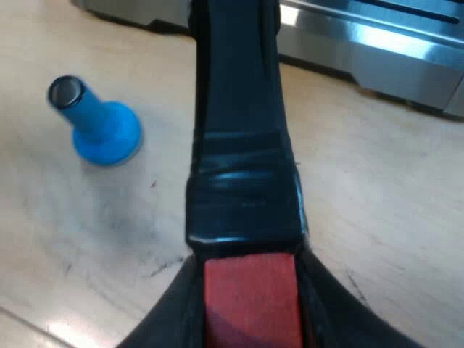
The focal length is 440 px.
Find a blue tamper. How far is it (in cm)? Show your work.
Position in the image: (98, 123)
Edges: (48, 99), (135, 150)
Size in pixels = sqrt((135 - 48)^2 + (150 - 99)^2) = 101 px
Actual size ≈ 7.0 cm
Distance = focal length * actual size / size in pixels = 440 * 7.0 / 101 = 30.5 cm
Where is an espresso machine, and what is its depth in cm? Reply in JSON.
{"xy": [377, 43], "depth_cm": 27.6}
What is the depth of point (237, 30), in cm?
11.2
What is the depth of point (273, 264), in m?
0.09
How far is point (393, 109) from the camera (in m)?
0.32
